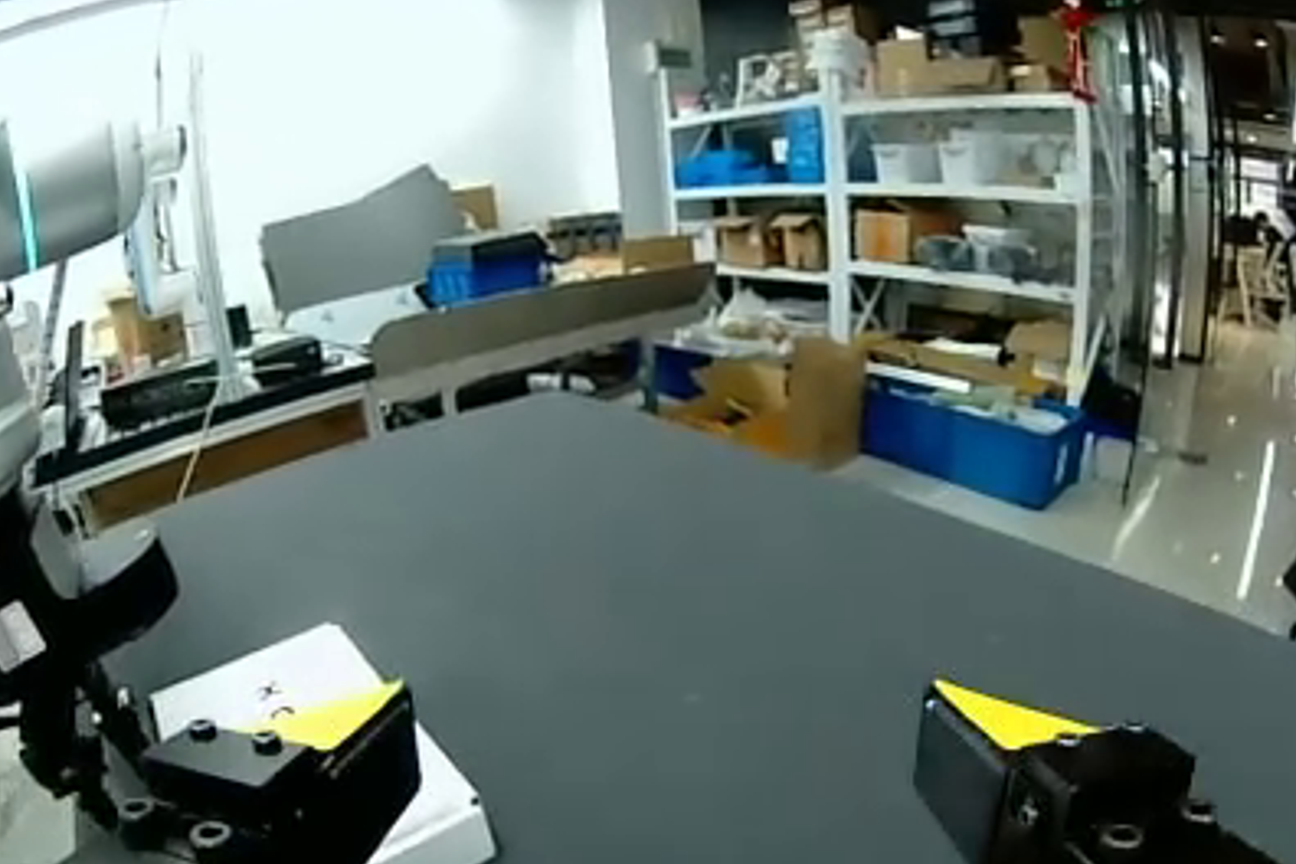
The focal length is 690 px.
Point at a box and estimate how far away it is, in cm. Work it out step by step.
Location: (793, 410)
Endpoints: (700, 370), (858, 413)
Apparent size = sqrt((858 - 700)^2 + (413 - 370)^2) = 164 px
Physical size ≈ 61.7 cm
Depth = focal length * physical size / apparent size = 690 * 61.7 / 164 = 259.6 cm
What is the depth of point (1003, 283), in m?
2.305
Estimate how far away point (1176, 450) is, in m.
2.411
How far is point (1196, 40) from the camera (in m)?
2.983
